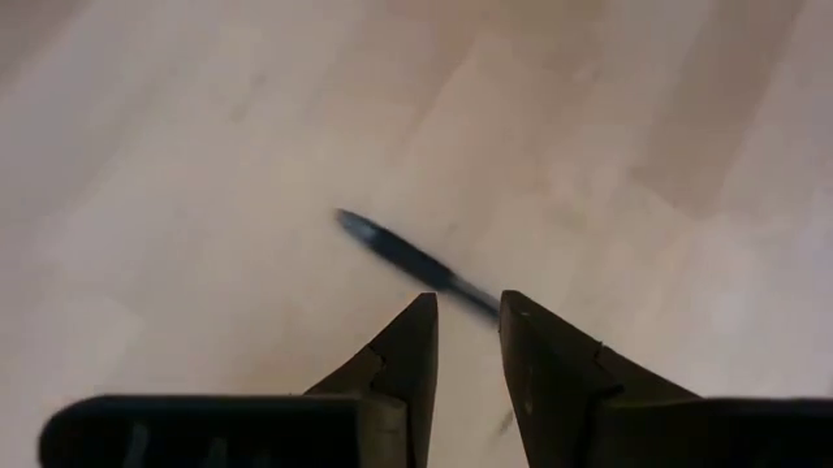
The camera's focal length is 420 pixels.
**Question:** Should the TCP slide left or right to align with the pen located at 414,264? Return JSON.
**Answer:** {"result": "left"}

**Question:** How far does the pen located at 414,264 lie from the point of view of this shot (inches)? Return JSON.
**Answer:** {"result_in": 6.9}

